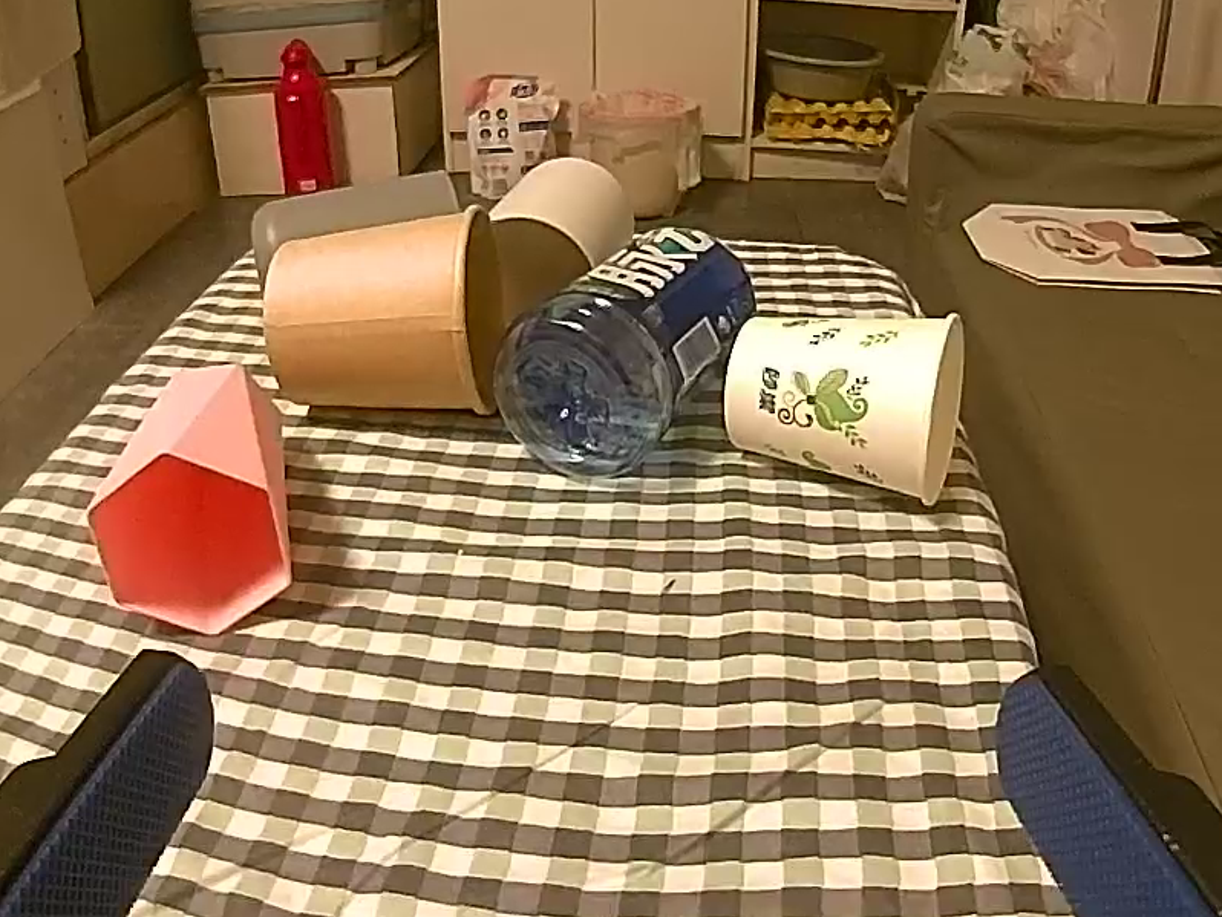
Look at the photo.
Compared to the bottle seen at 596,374, does the pink hexagonal cup seen at 189,512 lie to the left or the right in this wrist-camera image? left
Is the width of the bottle larger than 4 centimetres? Return a boolean. True
Toward which side of the image, left or right, must the brown paper tub seen at 383,319 move to be horizontally centred? right
Picture-wise, does getting the bottle to the pink hexagonal cup seen at 189,512 require moving it down or up? down
On the image's horizontal axis, does the brown paper tub seen at 383,319 fall left or right of the white cup seen at 842,394? left
Which vertical direction in the frame gets the pink hexagonal cup seen at 189,512 over to the brown paper tub seen at 383,319? up
